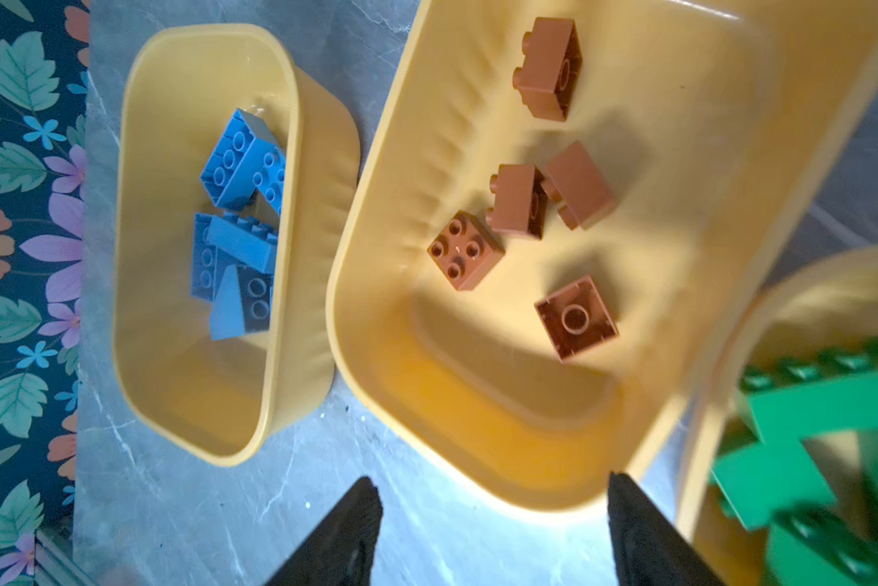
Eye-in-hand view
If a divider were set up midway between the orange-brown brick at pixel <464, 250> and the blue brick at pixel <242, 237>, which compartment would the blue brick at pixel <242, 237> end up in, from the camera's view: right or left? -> left
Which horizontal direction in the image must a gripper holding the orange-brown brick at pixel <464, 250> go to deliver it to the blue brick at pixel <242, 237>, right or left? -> left
